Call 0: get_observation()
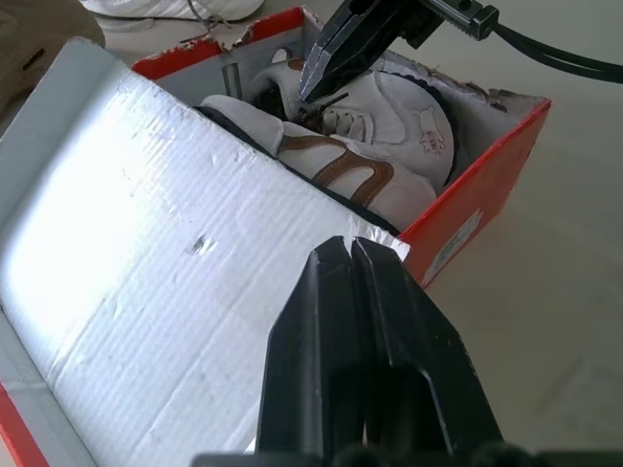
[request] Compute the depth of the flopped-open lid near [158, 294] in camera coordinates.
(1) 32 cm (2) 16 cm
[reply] (2)
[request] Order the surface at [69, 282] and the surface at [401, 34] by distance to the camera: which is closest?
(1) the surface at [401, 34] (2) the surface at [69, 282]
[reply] (2)
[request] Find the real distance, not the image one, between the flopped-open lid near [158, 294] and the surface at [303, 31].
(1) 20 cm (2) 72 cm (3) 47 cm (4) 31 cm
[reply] (1)
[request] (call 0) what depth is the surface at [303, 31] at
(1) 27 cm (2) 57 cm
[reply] (1)
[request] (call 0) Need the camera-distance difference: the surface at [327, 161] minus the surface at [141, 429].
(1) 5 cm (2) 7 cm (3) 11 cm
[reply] (1)
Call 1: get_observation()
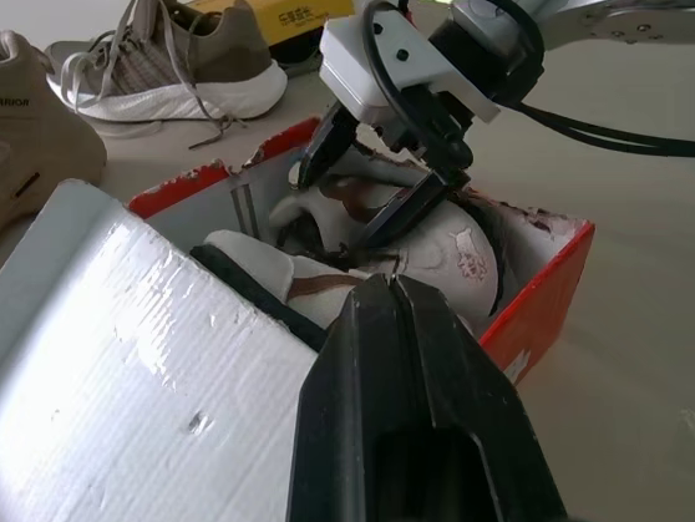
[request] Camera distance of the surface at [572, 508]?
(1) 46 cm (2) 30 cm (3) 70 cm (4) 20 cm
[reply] (4)
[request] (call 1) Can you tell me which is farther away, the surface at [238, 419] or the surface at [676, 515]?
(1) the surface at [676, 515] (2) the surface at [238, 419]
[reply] (1)
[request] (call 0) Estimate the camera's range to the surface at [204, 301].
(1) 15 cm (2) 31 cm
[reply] (1)
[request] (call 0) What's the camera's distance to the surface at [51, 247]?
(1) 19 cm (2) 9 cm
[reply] (1)
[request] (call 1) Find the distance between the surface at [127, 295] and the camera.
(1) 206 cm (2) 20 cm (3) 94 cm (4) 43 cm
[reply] (2)
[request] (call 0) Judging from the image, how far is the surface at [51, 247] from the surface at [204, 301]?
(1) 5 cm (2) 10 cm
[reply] (2)
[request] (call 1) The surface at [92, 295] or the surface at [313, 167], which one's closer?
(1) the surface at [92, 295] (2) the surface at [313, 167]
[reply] (1)
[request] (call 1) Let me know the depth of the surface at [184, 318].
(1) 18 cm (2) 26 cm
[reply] (1)
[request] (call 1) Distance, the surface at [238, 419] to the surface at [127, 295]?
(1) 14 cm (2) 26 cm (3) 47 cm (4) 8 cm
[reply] (4)
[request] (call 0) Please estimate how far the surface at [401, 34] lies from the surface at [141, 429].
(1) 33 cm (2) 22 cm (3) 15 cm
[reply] (2)
